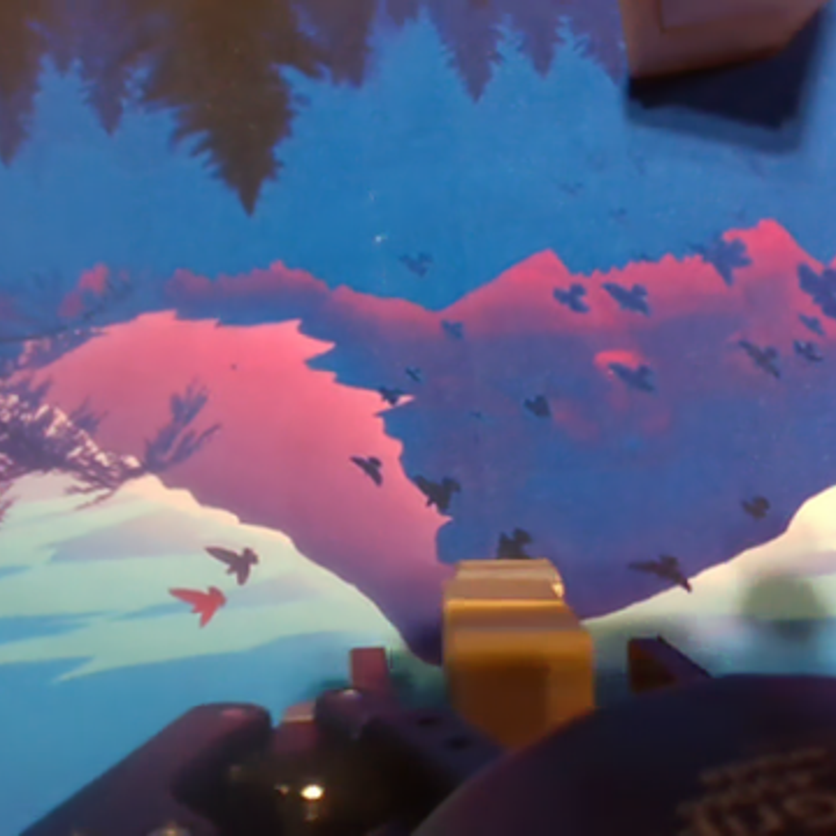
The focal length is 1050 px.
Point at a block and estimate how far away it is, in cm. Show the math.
Pixel: (690, 35)
Opposite edges: (625, 39), (793, 39)
Apparent span = 793 - 625 = 168 px
True span ≈ 5.3 cm
Depth = focal length · true span / apparent span = 1050 · 5.3 / 168 = 33.1 cm
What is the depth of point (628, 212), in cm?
37.0
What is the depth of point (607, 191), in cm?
37.0
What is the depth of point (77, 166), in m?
0.38
